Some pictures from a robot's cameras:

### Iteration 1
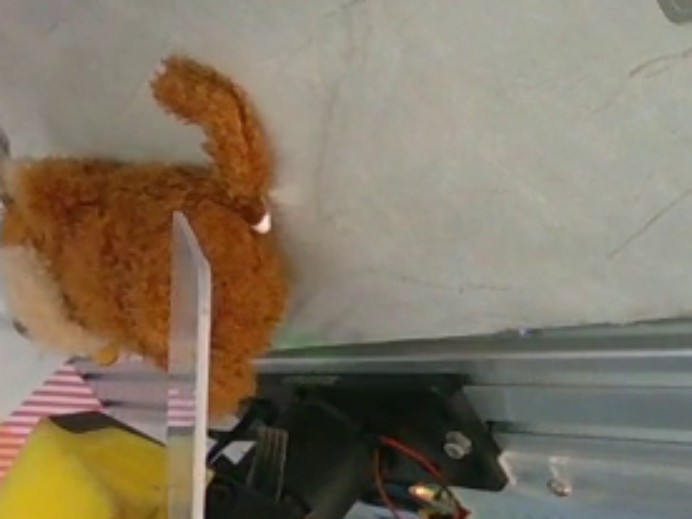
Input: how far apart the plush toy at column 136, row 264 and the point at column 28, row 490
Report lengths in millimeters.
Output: 310 millimetres
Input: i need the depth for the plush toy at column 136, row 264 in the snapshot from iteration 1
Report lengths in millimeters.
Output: 433 millimetres

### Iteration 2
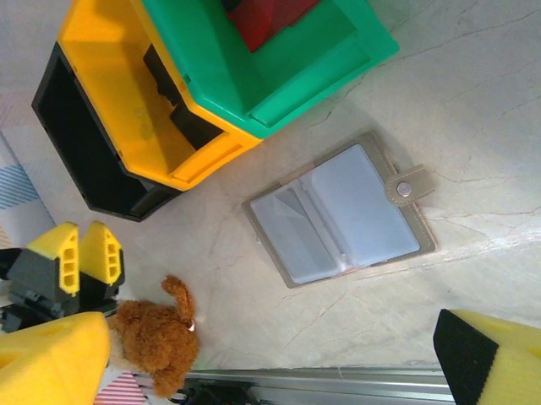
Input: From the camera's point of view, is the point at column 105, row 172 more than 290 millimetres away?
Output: Yes
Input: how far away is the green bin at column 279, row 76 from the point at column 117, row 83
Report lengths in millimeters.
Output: 171 millimetres
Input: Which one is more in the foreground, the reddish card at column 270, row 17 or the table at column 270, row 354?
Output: The reddish card
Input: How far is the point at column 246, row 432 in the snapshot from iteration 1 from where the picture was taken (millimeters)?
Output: 604 millimetres
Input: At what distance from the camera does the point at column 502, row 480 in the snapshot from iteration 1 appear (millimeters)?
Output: 489 millimetres
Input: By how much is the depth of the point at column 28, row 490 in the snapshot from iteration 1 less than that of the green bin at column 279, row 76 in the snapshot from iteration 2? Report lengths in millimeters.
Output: 141 millimetres
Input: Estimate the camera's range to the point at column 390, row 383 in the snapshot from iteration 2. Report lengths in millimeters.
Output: 321 millimetres
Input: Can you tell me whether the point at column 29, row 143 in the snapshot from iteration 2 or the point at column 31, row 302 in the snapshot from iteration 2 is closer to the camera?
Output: The point at column 31, row 302 in the snapshot from iteration 2
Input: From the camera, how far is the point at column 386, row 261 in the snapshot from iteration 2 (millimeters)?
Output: 278 millimetres
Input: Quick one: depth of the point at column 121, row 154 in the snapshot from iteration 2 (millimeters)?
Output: 311 millimetres
